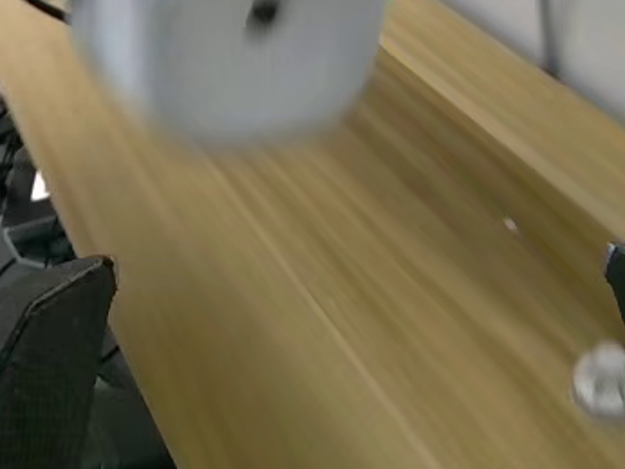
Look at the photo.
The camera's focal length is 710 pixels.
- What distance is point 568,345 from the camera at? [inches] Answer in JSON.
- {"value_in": 12.7}
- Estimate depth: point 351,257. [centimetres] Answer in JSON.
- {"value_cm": 38.3}
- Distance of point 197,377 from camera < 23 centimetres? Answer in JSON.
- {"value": false}
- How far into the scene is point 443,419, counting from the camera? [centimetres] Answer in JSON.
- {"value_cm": 32.0}
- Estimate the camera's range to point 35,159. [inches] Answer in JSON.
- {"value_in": 19.4}
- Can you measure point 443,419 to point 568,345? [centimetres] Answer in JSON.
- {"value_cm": 6.6}
